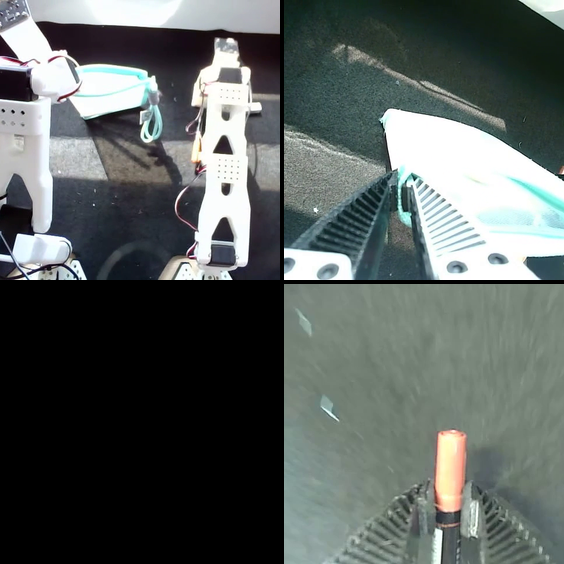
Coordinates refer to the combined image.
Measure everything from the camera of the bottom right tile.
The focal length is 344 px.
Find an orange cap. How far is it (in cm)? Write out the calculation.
Location: (450, 459)
Endpoints: (448, 512), (452, 430)
Apparent span = √((452 − 448)² + (512 − 430)²) = 82 px
Real span ≈ 3.1 cm
Depth = focal length × real span / apparent span = 344 × 3.1 / 82 = 13.0 cm
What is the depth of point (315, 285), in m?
0.15
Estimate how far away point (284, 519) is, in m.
0.17
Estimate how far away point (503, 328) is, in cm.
14.7
